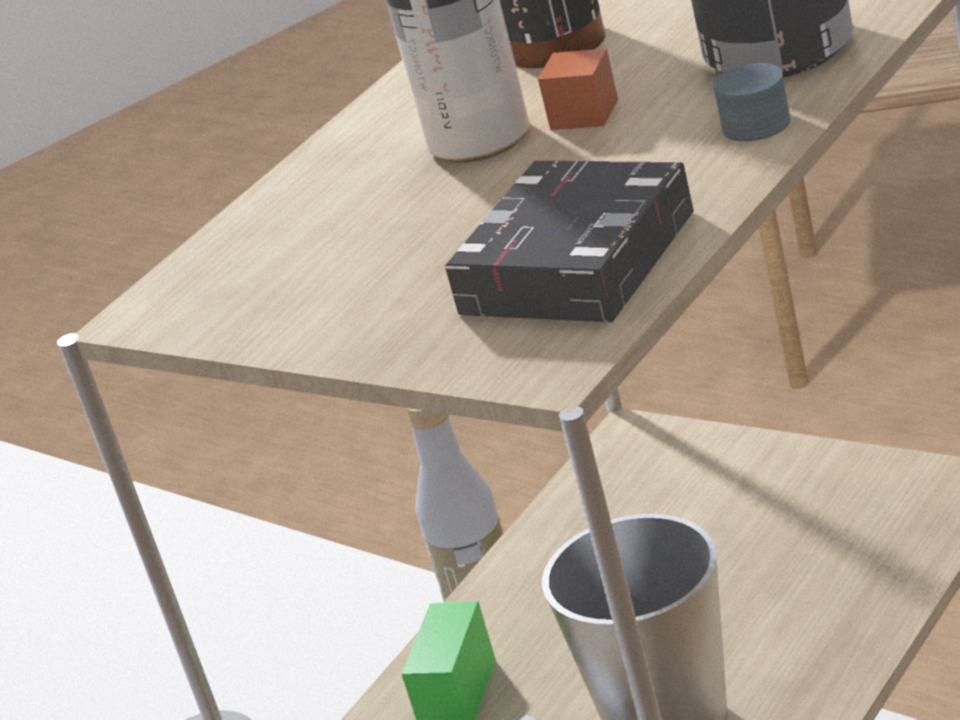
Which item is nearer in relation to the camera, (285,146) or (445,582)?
(445,582)

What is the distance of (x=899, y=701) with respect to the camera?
2.809 m

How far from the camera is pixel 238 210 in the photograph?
46.26 inches

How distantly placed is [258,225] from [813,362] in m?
2.409

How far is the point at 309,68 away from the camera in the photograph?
4.897 m

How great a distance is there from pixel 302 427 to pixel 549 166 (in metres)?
2.624

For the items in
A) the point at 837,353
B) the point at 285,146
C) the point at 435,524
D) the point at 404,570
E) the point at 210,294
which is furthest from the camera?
the point at 285,146

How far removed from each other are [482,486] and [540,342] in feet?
2.600

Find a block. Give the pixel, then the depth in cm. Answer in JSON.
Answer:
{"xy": [449, 663], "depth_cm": 125.7}

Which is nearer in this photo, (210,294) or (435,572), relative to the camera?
(210,294)

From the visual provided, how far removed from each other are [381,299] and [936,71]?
7.334 ft

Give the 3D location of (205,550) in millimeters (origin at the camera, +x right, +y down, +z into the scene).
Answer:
(-242, 168, 2070)

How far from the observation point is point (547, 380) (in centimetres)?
96.8

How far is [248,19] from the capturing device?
5.058m

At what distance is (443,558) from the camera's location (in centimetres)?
179.0

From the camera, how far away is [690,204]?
105.6 cm

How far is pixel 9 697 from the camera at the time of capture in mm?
1952

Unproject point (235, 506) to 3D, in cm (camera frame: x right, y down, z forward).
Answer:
(-36.7, 22.0, 352.4)
